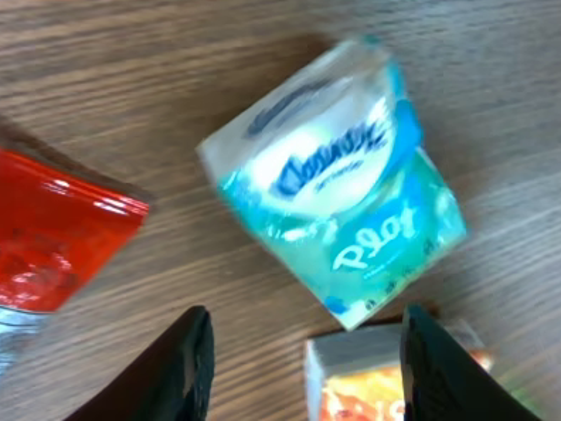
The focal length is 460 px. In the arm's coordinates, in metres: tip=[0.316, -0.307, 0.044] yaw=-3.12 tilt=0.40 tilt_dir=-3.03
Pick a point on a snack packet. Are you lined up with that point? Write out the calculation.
Snack packet: at (322, 170)
Spot straight below the gripper: (236, 211)
Error right in the image ≈ 0.011 m
Error up in the image ≈ 0.028 m
Image right, in the arm's axes = (cos(yaw), sin(yaw)) = (cos(-3.12), sin(-3.12)) = (-1.000, -0.022)
Image up, in the arm's axes = (-sin(yaw), cos(yaw)) = (0.022, -1.000)
Move = error right · image right + error up · image up = 0.011 · (-1.000, -0.022) + 0.028 · (0.022, -1.000) = (-0.010, -0.028) m
Target = tip + move = (0.316, -0.307) + (-0.010, -0.028) = (0.306, -0.335) m
Distance to move = √((-0.010)² + (-0.028)²) = 0.030 m
Lined up (within 0.02 m)? 0.030 ≥ 0.02, so no
